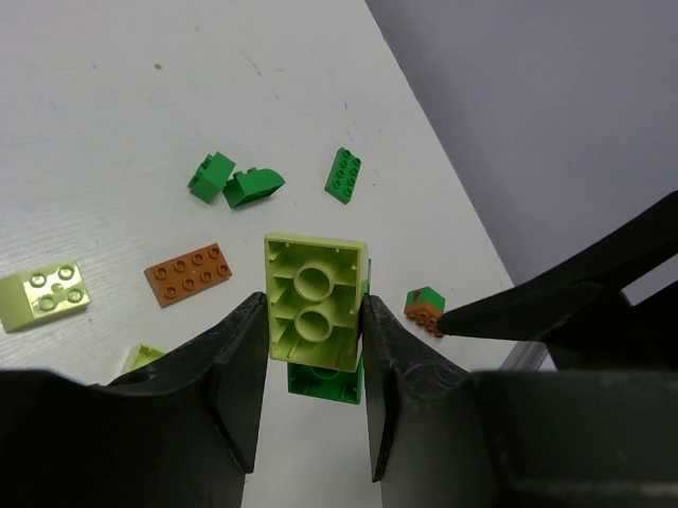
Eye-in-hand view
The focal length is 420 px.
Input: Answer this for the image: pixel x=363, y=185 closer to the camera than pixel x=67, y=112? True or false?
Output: false
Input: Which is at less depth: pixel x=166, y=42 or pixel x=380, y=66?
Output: pixel x=166, y=42
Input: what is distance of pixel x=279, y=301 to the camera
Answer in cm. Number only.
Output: 14.2
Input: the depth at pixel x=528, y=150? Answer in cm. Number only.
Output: 62.8
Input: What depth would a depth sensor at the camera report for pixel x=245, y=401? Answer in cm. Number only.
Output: 10.2
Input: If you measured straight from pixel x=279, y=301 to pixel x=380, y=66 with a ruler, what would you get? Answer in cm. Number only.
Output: 56.1
